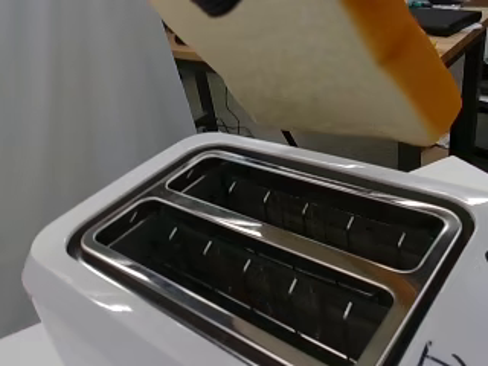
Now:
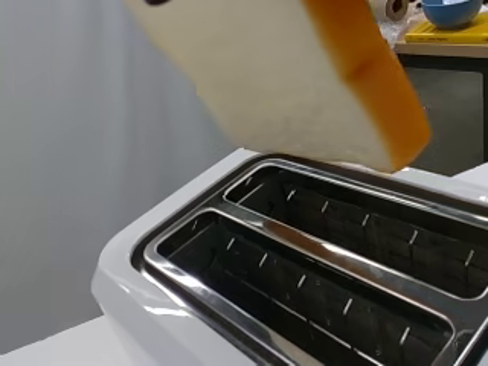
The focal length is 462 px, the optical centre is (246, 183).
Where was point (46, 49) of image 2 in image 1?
out of view
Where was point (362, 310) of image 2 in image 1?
[304, 292]
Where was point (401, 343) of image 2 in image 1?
[345, 318]
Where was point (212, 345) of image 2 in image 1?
[163, 326]
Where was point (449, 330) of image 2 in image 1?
[389, 300]
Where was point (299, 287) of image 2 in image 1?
[244, 272]
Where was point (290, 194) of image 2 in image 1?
[232, 185]
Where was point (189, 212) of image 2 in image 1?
[130, 201]
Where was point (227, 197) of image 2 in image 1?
[170, 187]
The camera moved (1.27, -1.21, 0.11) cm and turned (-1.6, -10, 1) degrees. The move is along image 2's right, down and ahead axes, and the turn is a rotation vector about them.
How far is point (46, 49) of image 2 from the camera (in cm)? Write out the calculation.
Match in image 1: out of view, so can't triangulate
Depth by eye: about 91.7 cm
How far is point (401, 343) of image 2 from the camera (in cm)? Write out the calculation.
Match in image 1: (345, 318)
Lens distortion: small
With the camera's turn undone = (345, 318) rotated by (1.6, 10, -1) degrees = (435, 309)
Disparity in x = 435 - 401 = 34 px
Pixels from centre = 435 - 246 = 189 px
Depth = (focal length * move right - pixels from centre * move ahead) / disparity = (462 * 1.27 - 189 * 0.11) / 34 = (586.74 - 20.79) / 34 = 565.95 / 34 = 16.6 cm
